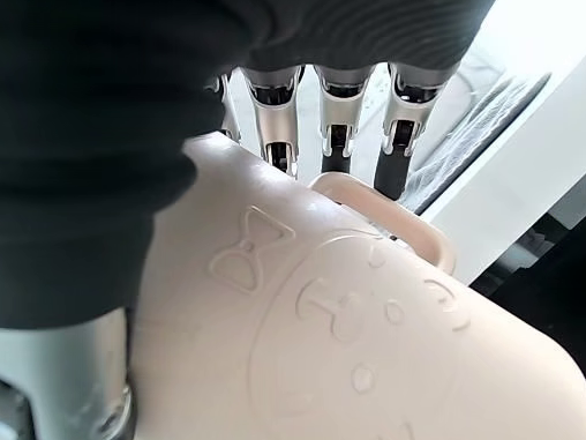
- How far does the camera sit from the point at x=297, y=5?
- 0.063 metres
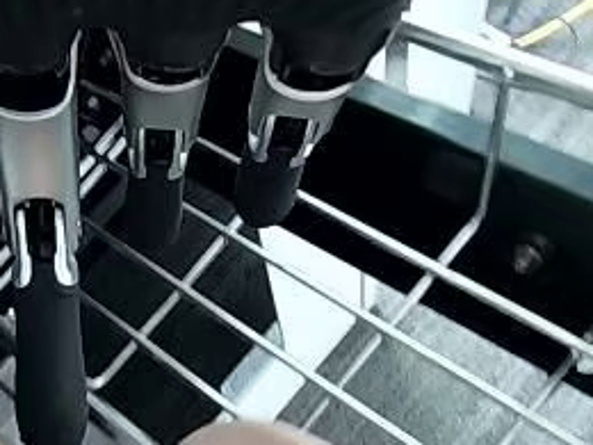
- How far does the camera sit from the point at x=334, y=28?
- 0.103 metres
